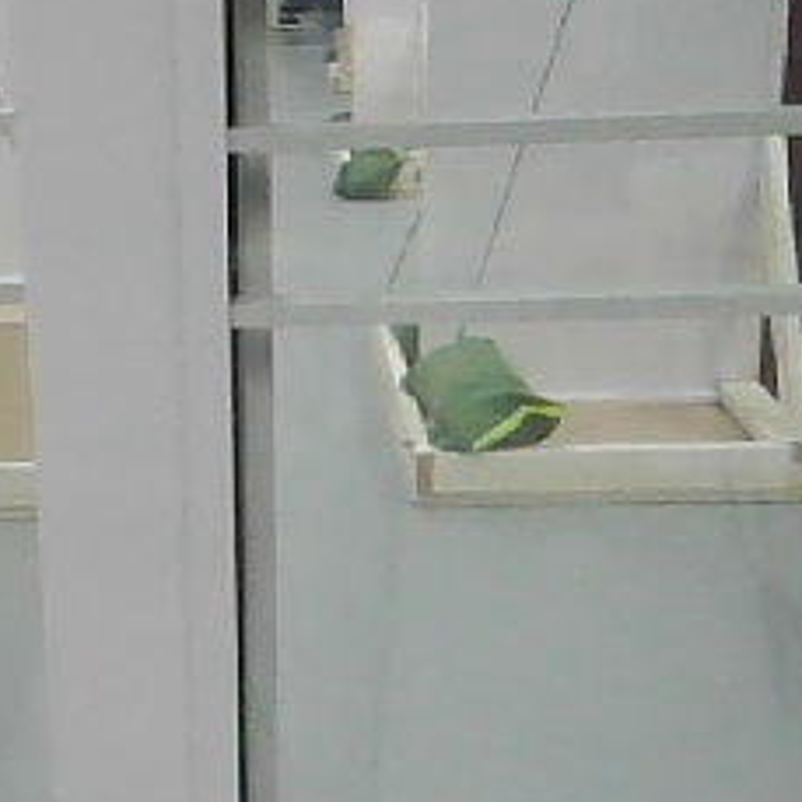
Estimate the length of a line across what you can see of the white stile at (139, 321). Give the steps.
True span ≈ 7.4 cm
Edge pixels: (30, 325), (226, 319)
Span in pixels = √((226 − 30)² + (325 − 319)²) = 196 px
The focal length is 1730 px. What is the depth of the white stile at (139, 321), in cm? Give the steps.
Depth = focal length × true span / span in pixels = 1730 × 7.4 / 196 = 65.3 cm
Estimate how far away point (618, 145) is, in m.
0.634
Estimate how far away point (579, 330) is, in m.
0.659
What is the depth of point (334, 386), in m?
0.661
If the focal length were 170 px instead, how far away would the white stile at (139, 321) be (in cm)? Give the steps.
Depth = focal length × true span / span in pixels = 170 × 7.4 / 196 = 6.4 cm
